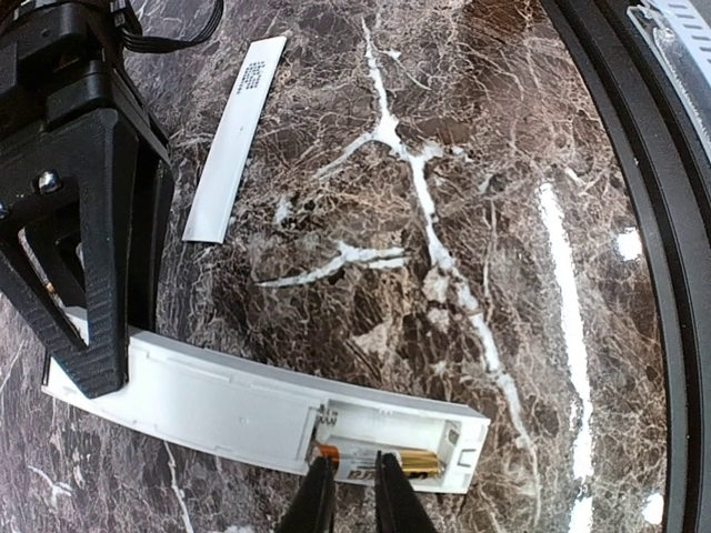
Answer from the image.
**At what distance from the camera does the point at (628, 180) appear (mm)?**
Around 141 mm.

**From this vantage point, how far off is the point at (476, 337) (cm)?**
It's 14.6 cm away.

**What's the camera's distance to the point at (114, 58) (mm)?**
Somewhere near 94 mm.

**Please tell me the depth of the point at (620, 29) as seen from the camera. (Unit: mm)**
160 mm from the camera.

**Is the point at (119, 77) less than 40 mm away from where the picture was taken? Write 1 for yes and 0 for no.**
0

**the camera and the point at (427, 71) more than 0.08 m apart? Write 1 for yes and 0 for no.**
1

